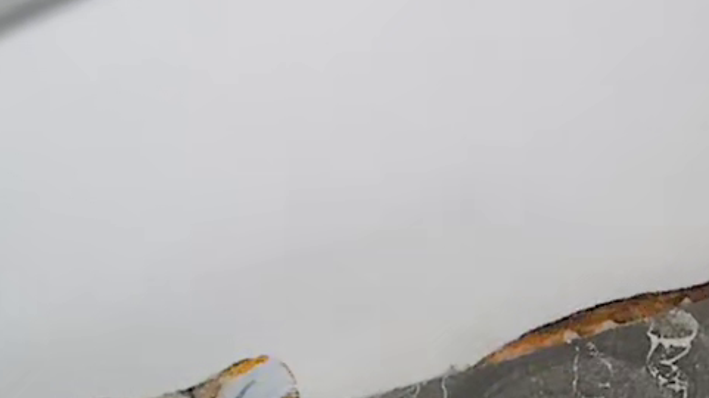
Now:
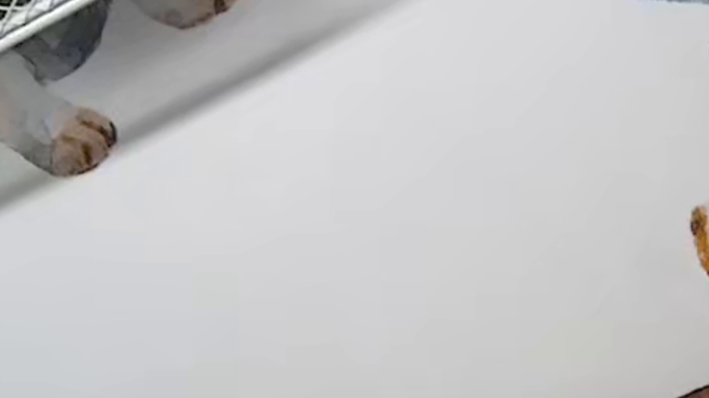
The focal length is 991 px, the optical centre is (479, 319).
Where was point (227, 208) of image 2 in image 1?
[299, 22]
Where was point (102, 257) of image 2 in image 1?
[163, 69]
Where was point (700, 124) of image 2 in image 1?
out of view
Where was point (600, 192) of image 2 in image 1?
[704, 26]
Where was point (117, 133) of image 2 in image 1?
out of view
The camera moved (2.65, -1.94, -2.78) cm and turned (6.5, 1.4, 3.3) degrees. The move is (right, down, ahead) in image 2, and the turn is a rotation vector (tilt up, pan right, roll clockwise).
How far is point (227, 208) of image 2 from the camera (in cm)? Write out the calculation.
Match in image 1: (299, 22)
Lens distortion: small, but non-square pixels can throw off triangulation
Estimated depth ~ 51.3 cm
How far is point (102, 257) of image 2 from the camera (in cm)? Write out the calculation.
Match in image 1: (163, 69)
Lens distortion: small, but non-square pixels can throw off triangulation
Estimated depth ~ 52.9 cm
